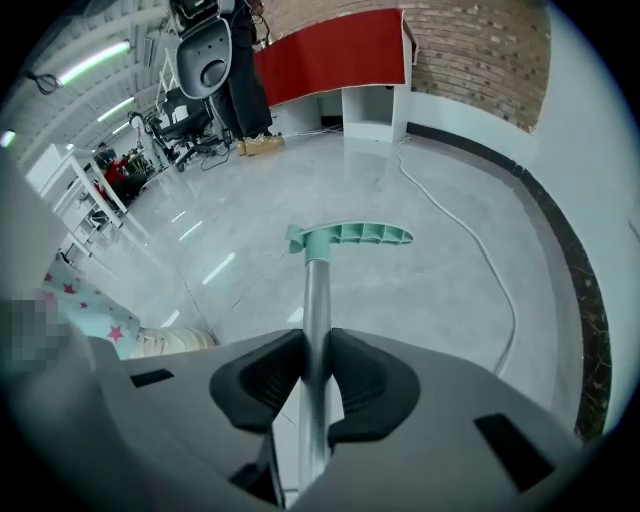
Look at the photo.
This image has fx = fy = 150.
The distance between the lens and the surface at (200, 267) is 28 cm.
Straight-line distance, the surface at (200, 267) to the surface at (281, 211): 23 cm.
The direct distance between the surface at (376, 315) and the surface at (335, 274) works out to 9 cm.
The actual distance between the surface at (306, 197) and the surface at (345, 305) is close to 30 cm.
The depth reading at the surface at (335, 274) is 25 cm.
